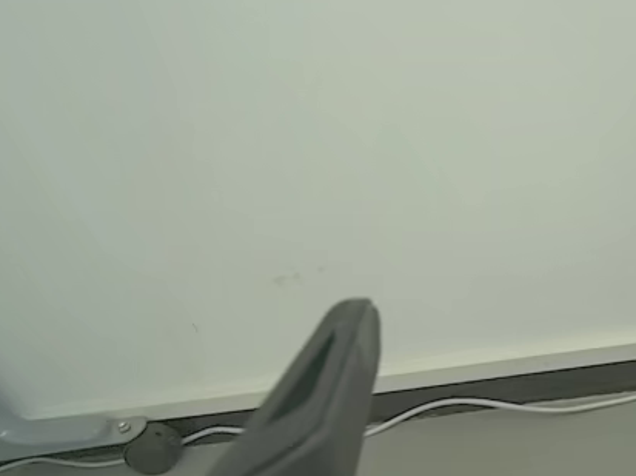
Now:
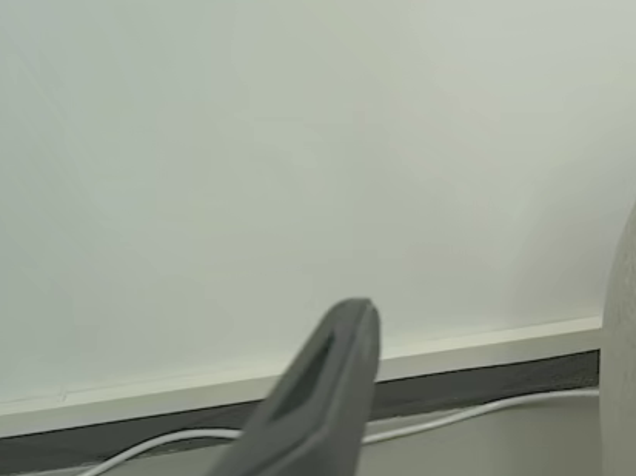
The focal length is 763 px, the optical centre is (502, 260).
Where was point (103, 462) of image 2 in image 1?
[385, 423]
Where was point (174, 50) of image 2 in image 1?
[472, 137]
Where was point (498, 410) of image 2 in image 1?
out of view
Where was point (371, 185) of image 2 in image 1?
[588, 223]
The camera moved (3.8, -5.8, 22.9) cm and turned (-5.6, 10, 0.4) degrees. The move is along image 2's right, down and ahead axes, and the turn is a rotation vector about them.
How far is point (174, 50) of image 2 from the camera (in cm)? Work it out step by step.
In image 1: (472, 137)
Lens distortion: small
Corrected for the turn = (472, 137) rotated by (5.6, -10, -0.4) degrees = (333, 56)
Disparity in x = 333 - 174 = 159 px
Pixels from centre = 333 - 502 = -169 px
Depth = (focal length · move right - pixels from centre · move ahead) / disparity = (763 · 3.8 - (-169) · 22.9) / 159 = (2899.4 - (-3870.1)) / 159 = 6769.5 / 159 = 42.6 cm
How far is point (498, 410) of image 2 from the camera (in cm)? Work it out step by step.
In image 1: out of view, so can't triangulate
Depth by eye ≈ 57.4 cm
